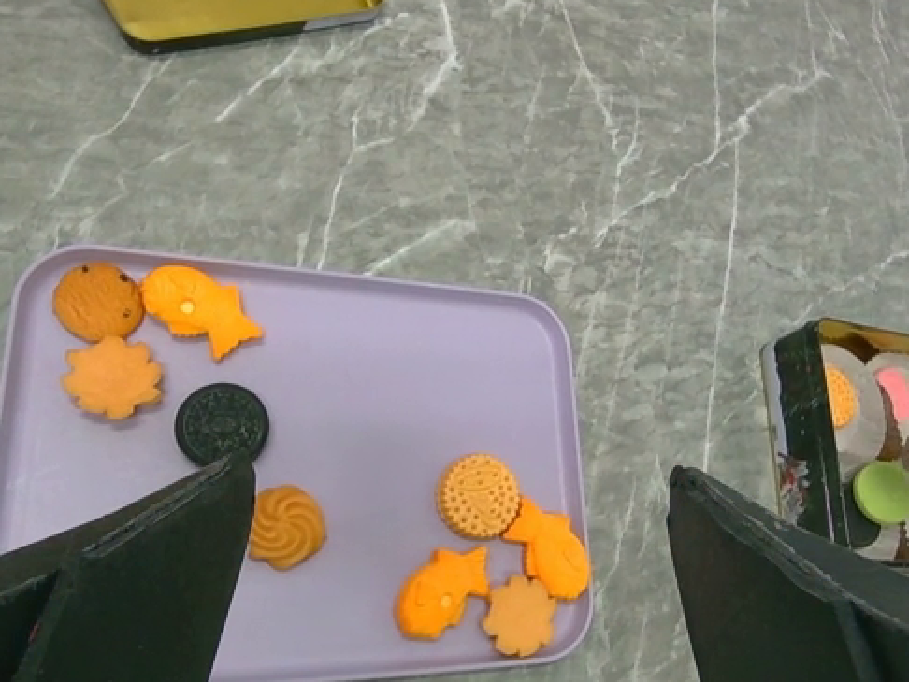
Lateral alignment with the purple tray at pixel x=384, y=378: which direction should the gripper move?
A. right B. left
B. left
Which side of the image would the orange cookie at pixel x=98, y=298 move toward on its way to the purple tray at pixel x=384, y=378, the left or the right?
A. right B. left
A. right
